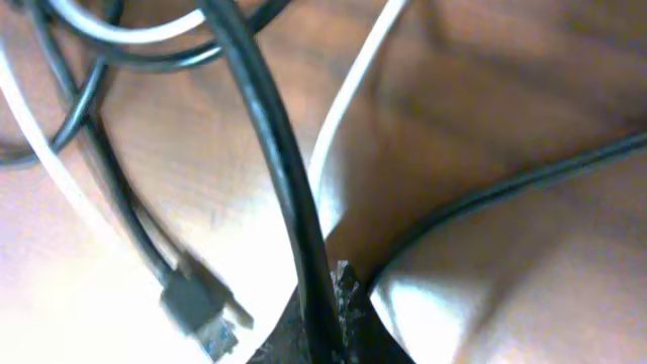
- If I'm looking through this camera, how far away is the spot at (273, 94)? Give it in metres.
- 0.061 metres.
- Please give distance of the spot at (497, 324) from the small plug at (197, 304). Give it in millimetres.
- 100 millimetres.
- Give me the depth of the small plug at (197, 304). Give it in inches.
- 4.7 inches.
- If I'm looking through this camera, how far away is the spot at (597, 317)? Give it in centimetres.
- 8.6 centimetres.
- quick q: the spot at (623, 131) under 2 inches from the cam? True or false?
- False.
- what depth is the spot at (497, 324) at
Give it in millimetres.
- 94 millimetres.
